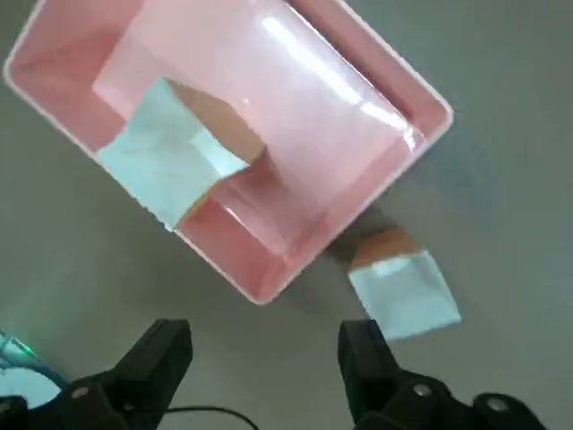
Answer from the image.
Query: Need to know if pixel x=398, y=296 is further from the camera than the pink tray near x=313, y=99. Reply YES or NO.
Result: NO.
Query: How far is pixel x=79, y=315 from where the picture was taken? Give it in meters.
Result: About 0.489 m.
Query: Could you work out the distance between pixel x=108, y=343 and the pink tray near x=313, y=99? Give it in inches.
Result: About 17.2 in.
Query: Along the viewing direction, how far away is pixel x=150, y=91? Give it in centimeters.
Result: About 26.3 cm.
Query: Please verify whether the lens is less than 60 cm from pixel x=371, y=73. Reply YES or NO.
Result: YES.
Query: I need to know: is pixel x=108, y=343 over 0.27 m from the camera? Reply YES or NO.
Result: YES.
